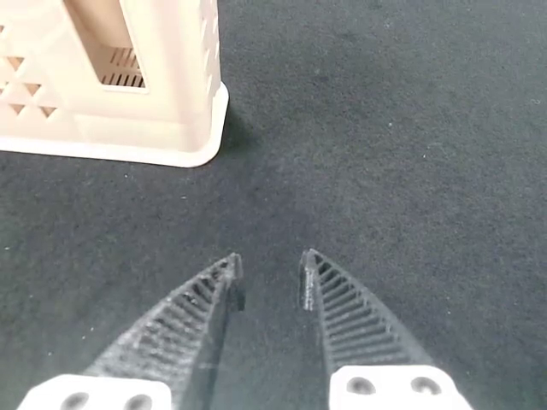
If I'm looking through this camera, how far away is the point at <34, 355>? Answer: Roughly 17.5 cm
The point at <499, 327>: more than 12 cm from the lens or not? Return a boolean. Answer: True
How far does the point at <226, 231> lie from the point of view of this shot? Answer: Roughly 20.2 cm
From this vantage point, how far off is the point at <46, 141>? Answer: Roughly 22.7 cm
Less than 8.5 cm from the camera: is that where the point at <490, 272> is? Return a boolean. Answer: False
